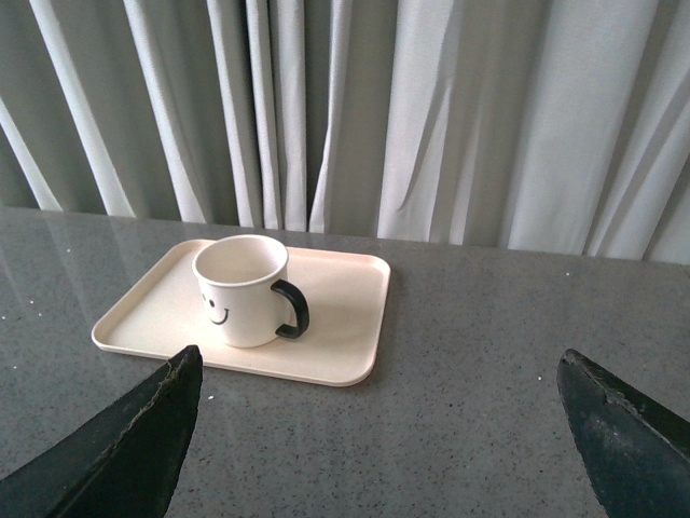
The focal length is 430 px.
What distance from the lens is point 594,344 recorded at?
44.7 centimetres

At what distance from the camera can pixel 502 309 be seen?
0.497 meters

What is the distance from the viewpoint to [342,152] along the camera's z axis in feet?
1.929

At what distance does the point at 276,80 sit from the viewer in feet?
1.761

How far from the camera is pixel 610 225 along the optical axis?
0.553 metres

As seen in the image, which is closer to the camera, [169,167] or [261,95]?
[261,95]

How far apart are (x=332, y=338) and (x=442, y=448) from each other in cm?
15.9

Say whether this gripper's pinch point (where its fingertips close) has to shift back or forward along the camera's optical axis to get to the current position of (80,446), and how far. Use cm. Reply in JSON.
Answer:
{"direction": "back", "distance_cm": 3.4}

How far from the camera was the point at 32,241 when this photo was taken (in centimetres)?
63.0

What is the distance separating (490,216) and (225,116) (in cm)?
38.9

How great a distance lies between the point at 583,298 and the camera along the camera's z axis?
1.691ft

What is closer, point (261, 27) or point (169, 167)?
point (261, 27)

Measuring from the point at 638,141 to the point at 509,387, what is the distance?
1.073 feet

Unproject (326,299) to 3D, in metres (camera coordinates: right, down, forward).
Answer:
(-0.023, 0.042, 0.511)

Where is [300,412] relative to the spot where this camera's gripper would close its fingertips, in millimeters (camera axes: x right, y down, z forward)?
(-48, 108, 276)

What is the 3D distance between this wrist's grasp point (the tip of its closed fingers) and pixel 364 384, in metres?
0.317

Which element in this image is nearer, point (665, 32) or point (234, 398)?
point (234, 398)

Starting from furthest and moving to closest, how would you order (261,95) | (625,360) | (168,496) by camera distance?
(261,95) → (625,360) → (168,496)

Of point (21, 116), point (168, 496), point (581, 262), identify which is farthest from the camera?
point (21, 116)

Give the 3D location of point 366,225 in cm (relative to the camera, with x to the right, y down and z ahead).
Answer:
(3.1, -5.9, 65.1)

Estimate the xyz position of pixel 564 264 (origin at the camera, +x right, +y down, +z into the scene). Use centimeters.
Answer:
(29.6, 0.1, 57.8)

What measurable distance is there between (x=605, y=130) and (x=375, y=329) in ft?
1.130

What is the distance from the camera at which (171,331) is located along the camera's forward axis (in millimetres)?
463

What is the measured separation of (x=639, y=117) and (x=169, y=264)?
596mm

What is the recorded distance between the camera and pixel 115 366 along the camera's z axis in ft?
1.387

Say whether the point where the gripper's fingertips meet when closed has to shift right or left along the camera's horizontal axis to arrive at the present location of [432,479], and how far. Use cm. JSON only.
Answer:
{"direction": "right", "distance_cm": 5.8}

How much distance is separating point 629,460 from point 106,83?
0.706 m
